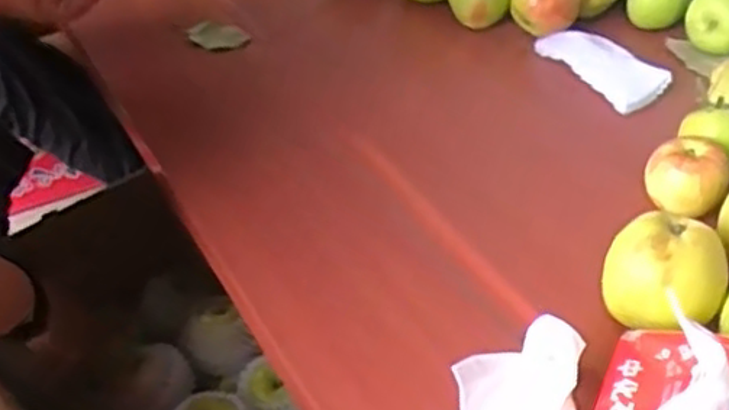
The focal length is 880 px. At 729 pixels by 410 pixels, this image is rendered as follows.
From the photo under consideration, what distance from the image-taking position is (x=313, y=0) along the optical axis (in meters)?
0.955

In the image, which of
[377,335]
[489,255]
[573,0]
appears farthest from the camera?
[573,0]

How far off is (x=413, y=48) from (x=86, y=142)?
0.452 metres

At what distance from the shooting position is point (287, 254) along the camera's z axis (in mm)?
608

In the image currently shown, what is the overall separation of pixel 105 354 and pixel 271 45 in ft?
1.238

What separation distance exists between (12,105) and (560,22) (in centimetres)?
63.0

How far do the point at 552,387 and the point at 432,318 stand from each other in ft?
0.419

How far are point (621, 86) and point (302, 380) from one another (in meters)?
0.406

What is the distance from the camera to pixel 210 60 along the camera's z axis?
84.0cm

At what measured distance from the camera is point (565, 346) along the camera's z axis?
18.70 inches

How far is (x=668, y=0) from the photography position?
2.767ft

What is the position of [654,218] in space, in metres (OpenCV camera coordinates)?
(0.176, 0.008, 0.532)

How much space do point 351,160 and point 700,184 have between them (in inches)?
10.41

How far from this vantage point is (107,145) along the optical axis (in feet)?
3.632

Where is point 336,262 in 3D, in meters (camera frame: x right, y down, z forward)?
(-0.019, 0.041, 0.607)

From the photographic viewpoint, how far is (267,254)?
0.608 m

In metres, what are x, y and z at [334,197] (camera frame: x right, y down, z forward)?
(-0.023, -0.005, 0.670)

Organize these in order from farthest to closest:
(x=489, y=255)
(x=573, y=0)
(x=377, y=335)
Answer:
(x=573, y=0) > (x=489, y=255) > (x=377, y=335)

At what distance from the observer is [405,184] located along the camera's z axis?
0.687m

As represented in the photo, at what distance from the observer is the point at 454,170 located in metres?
0.700

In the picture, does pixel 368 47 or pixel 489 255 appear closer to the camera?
pixel 489 255

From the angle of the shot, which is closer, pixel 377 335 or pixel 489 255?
pixel 377 335

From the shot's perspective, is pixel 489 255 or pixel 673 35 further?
pixel 673 35
